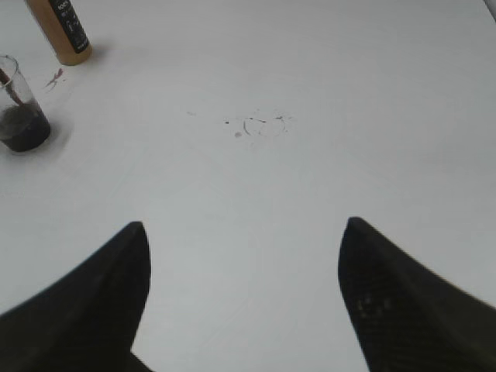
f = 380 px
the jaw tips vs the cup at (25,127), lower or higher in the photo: lower
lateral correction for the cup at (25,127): left
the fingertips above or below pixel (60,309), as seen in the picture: above
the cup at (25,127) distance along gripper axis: 13in
